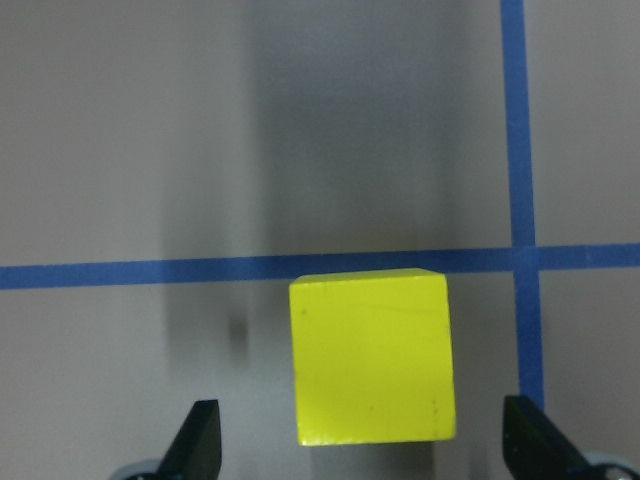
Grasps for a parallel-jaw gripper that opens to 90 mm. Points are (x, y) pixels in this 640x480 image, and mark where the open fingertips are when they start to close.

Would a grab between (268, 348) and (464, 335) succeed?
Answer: Yes

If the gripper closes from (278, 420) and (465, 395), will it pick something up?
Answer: Yes

